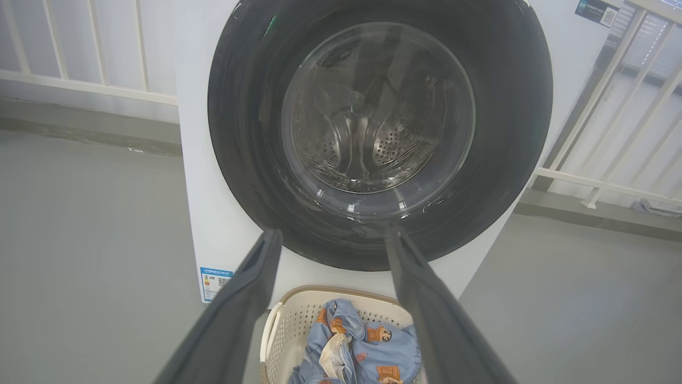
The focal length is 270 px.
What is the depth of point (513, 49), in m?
0.315
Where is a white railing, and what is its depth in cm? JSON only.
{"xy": [98, 89], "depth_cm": 105.9}
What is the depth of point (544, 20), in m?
0.334
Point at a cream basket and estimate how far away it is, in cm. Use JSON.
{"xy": [290, 325], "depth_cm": 52.3}
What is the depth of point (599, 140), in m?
1.189
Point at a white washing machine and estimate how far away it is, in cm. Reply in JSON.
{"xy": [213, 224], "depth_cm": 47.3}
